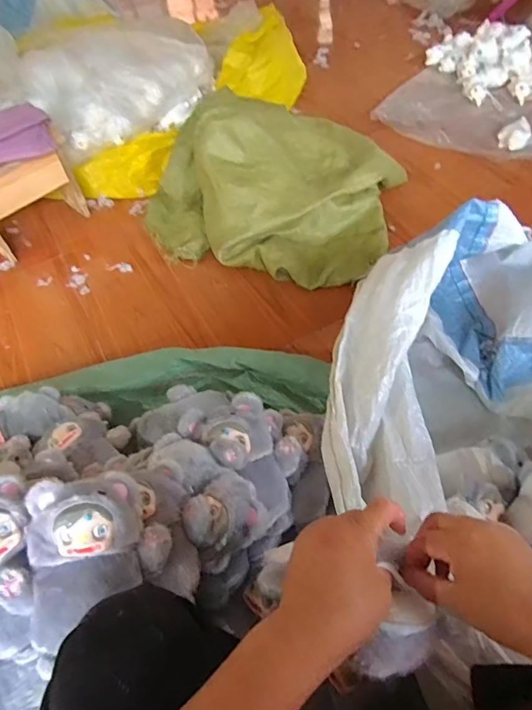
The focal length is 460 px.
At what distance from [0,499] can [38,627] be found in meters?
0.144

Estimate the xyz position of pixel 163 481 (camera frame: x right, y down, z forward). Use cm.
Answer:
(-13.3, 16.4, 59.8)

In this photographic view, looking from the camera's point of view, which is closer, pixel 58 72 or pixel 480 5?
pixel 58 72

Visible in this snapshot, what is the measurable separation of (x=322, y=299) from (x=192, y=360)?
34.5 cm

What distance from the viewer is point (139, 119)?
136.6cm

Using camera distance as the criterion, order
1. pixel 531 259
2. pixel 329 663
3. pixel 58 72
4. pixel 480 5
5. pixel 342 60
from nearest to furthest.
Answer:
pixel 329 663
pixel 531 259
pixel 58 72
pixel 342 60
pixel 480 5

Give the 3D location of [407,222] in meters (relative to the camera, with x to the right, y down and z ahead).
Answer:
(0.379, -0.357, 1.250)

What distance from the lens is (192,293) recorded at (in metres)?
1.119

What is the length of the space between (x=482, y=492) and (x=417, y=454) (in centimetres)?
10.1

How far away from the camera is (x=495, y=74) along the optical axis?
151.1cm

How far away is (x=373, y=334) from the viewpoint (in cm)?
75.6

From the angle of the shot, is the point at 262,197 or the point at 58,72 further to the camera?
the point at 58,72

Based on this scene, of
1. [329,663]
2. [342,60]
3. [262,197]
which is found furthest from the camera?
[342,60]

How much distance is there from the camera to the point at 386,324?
74.6 cm

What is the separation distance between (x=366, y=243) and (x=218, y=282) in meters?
0.368

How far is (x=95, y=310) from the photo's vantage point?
111.7 cm

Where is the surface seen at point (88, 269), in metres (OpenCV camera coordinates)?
(-0.457, -0.221, 1.196)

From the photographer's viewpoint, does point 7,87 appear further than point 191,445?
Yes

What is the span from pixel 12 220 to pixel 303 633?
1375 mm

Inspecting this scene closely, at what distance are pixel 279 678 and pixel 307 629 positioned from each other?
1.33 inches

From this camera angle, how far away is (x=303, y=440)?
2.395ft

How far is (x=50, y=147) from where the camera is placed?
1122mm

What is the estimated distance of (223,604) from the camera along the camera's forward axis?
63.3 cm
